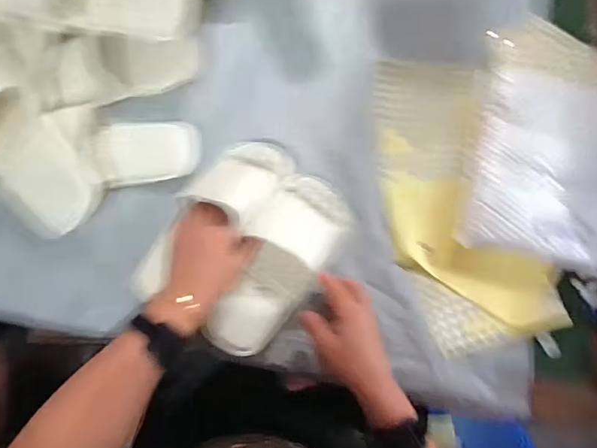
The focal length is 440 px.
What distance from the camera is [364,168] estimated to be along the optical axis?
1.950 feet

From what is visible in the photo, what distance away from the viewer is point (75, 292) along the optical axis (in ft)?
1.69

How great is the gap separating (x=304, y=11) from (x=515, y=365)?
1.769ft

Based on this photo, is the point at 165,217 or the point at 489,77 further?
the point at 489,77

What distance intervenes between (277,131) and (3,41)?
1.159ft

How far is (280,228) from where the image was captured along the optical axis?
1.760 feet

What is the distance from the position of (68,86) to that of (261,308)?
36.7cm

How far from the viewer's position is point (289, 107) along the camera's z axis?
62.4 centimetres

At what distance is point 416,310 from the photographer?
54.3cm

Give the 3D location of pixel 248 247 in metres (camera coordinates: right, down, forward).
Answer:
(-0.060, 0.030, 0.520)

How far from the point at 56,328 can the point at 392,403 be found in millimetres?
393

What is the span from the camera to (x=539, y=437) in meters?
1.15

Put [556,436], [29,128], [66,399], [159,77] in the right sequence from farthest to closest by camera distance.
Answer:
1. [556,436]
2. [159,77]
3. [29,128]
4. [66,399]

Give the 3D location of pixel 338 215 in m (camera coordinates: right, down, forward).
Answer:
(0.050, -0.009, 0.572)

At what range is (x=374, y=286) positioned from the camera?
0.55 m

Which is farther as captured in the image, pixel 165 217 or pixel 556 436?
pixel 556 436

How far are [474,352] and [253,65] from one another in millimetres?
474

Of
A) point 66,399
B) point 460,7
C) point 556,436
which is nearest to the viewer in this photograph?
point 66,399

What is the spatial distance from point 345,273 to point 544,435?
97.4 cm

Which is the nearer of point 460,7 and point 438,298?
point 438,298

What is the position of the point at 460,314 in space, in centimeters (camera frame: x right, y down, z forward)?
(20.1, 11.5, 55.4)

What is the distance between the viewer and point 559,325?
55.5 centimetres

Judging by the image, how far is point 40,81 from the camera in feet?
1.78
